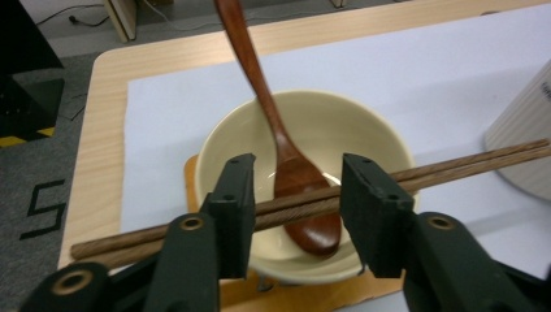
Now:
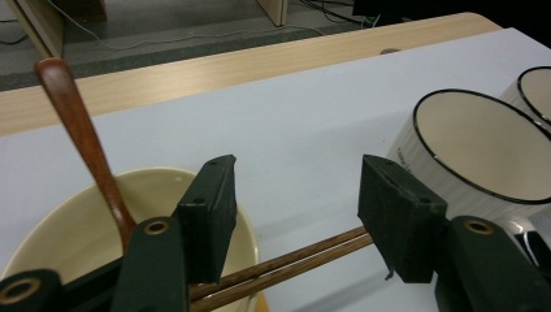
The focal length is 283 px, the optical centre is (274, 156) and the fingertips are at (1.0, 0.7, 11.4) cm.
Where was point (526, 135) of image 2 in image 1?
out of view
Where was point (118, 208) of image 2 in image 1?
[276, 120]
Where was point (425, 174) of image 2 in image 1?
out of view
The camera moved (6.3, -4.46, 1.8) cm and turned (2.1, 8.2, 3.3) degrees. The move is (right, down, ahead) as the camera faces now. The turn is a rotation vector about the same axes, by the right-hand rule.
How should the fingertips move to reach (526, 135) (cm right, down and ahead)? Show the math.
Match in image 1: out of view, so can't triangulate
Depth by eye ≈ 18.1 cm
Right of the camera ≈ 16.3 cm
Down from the camera ≈ -1.3 cm
From the fingertips = (right, down, depth) − fingertips = (16.3, -1.3, 18.1) − (1.0, 0.7, 11.4) = (15.3, -2.0, 6.7) cm
Is that point where the fingertips would close? no
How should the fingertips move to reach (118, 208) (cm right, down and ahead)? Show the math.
Match in image 1: (276, 120)
Lens distortion: small
With the camera's turn undone = (276, 120) rotated by (-2.1, -8.2, -3.3) degrees = (234, 131)
Parallax in x = 234 − 118 = 116 px
Pixels from centre = 234 − 274 = -40 px
Depth = (focal length × move right − pixels from centre × move ahead) ÷ parallax = (283 × 6.3 − (-40) × 1.8) ÷ 116 = (1782.9 − (-72)) ÷ 116 = 1854.9 ÷ 116 = 16.0 cm
Right of the camera = (x − centre x) × depth ÷ focal length = (118 − 274) × 16.0 ÷ 283 = -8.8 cm
Down from the camera = (y − centre y) × depth ÷ focal length = (208 − 156) × 16.0 ÷ 283 = 2.9 cm
From the fingertips = (right, down, depth) − fingertips = (-8.8, 2.9, 16.0) − (1.0, 0.7, 11.4) = (-9.8, 2.2, 4.6) cm
Is that point where the fingertips would close? no
